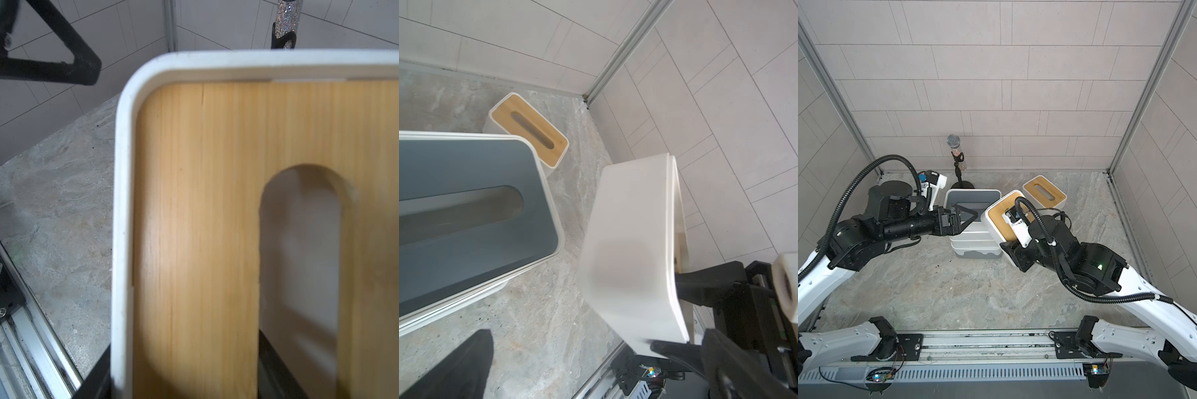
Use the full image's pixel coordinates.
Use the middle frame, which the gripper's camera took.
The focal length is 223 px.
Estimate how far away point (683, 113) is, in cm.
67.6
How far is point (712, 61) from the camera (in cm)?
59.8
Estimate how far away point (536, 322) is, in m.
0.434
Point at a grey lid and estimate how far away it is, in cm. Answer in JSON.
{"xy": [427, 172], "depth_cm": 17.0}
